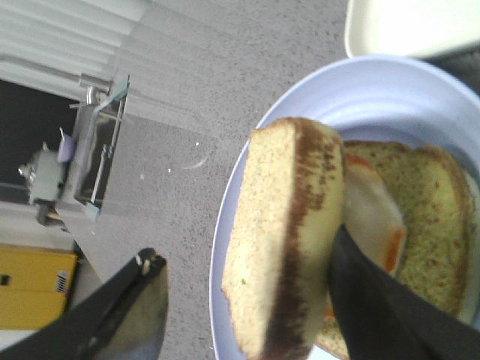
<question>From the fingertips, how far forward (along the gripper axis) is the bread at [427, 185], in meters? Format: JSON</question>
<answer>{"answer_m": 0.047}</answer>
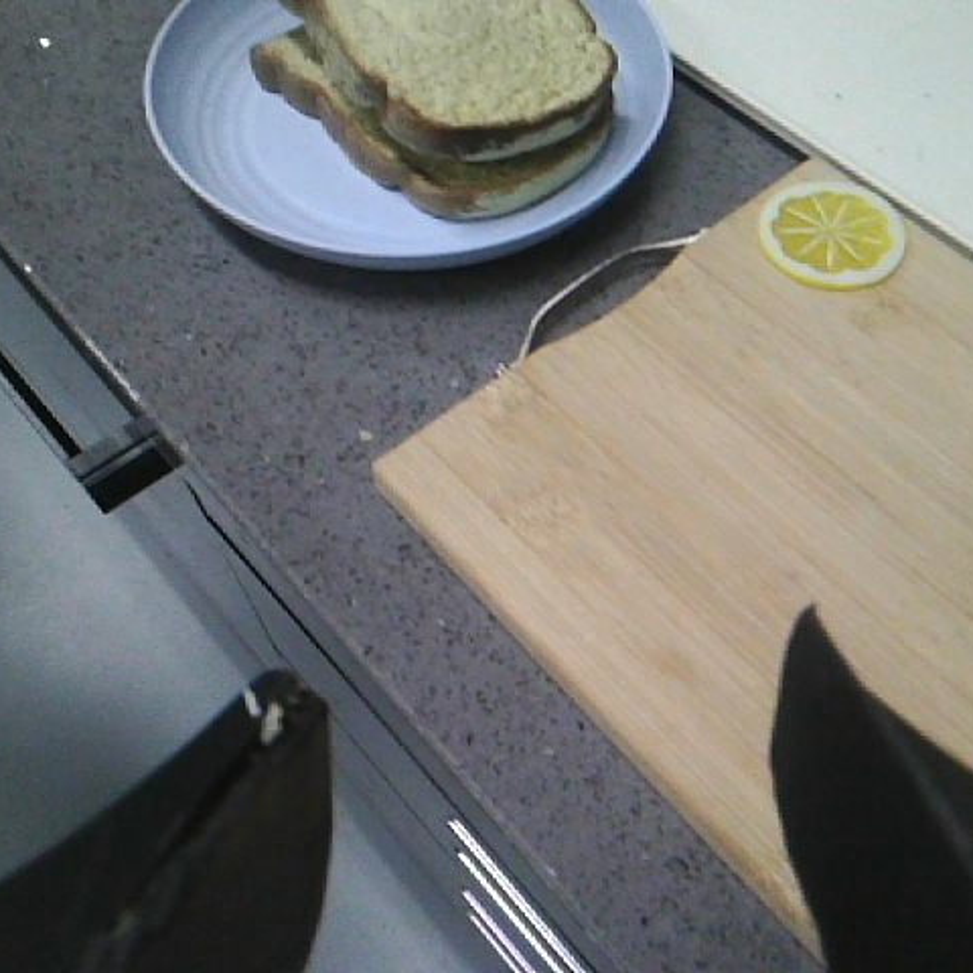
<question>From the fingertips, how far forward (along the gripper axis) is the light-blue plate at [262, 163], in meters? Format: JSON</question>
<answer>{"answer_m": 0.360}</answer>
